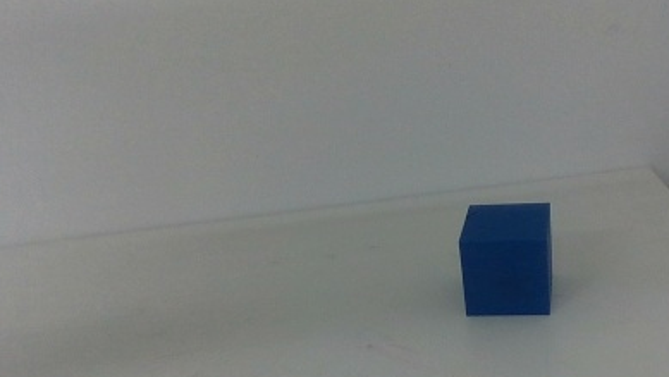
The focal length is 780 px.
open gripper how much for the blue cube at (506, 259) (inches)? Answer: 2.0 inches
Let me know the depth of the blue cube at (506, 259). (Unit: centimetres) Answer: 43.2 centimetres
